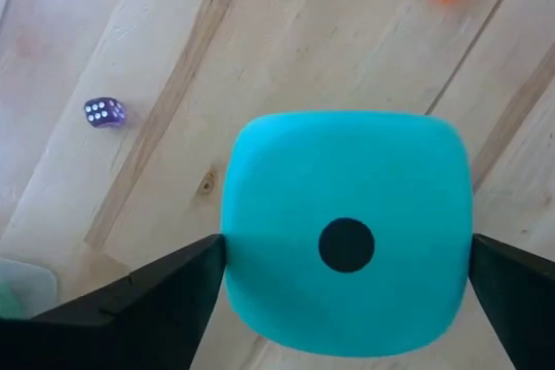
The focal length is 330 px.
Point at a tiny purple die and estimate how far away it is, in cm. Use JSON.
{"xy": [104, 109], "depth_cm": 17.1}
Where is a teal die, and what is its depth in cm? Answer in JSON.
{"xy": [346, 199], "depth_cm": 10.1}
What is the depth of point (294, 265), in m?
0.104
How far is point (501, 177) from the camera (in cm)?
17.7
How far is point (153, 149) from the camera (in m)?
0.185
